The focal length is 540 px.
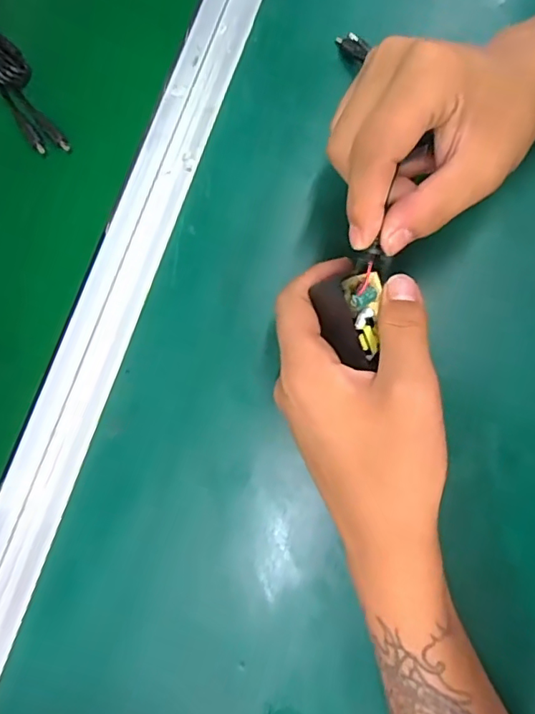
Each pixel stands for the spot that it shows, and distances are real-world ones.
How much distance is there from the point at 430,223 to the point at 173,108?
0.682ft

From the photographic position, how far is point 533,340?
1.095 feet

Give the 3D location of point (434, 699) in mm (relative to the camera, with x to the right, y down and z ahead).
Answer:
(73, 143, 246)

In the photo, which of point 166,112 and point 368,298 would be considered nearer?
point 368,298

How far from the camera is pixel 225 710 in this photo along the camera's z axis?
1.085 ft

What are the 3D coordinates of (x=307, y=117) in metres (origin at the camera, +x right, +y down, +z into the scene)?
(0.028, -0.165, 0.350)

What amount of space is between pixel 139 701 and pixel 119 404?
0.538ft

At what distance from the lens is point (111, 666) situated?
0.33 metres

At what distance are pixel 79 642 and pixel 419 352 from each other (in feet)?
0.82

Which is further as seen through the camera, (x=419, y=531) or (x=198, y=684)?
(x=198, y=684)

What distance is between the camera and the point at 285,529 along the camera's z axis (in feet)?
1.08

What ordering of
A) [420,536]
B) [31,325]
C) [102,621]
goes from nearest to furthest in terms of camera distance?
1. [420,536]
2. [102,621]
3. [31,325]

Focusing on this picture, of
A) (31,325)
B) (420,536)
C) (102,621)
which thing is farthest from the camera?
(31,325)

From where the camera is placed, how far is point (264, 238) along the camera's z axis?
35.1 centimetres

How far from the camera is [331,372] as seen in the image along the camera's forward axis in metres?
0.26

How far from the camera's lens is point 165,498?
0.33m

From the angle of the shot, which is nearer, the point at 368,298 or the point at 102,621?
the point at 368,298

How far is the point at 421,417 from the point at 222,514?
0.15 m

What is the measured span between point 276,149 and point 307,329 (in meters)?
0.15

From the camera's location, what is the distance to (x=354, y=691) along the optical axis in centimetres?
32.2

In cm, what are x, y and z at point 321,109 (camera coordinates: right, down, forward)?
(3.8, -17.2, 35.0)

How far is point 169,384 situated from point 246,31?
0.25 metres

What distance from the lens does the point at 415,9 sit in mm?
351
